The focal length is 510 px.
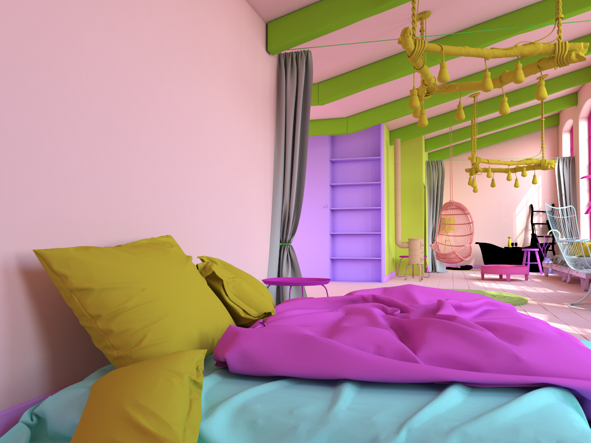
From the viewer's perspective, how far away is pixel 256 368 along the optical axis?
80.3 inches

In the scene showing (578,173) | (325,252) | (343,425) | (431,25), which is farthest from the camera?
(578,173)

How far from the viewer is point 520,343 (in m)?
2.00

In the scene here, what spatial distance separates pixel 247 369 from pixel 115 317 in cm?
57

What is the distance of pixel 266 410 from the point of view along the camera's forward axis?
1.79 meters

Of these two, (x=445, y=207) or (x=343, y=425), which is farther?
(x=445, y=207)

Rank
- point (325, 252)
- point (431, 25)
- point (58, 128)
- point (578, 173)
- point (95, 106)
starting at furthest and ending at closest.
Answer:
point (578, 173)
point (325, 252)
point (431, 25)
point (95, 106)
point (58, 128)

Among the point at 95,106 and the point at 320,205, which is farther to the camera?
the point at 320,205

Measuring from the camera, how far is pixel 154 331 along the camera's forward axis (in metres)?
2.09

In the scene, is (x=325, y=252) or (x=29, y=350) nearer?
(x=29, y=350)

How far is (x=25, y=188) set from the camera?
2.18 meters

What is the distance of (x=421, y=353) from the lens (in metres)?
2.01

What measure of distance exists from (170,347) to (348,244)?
7.96 meters

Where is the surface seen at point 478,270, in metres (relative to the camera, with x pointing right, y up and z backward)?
(4.80, -1.13, -13.45)

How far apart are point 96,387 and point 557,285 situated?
887 cm

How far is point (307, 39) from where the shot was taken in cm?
501

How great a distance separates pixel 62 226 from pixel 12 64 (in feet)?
2.39

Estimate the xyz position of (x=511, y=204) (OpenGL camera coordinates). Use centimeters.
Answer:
(587, 62, -1390)

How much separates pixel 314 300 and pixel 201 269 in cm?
71

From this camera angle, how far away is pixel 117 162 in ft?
9.11

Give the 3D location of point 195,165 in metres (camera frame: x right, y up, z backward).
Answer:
(-0.71, 0.44, -3.63)

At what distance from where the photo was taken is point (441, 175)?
41.6ft

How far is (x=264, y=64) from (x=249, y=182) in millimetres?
1263
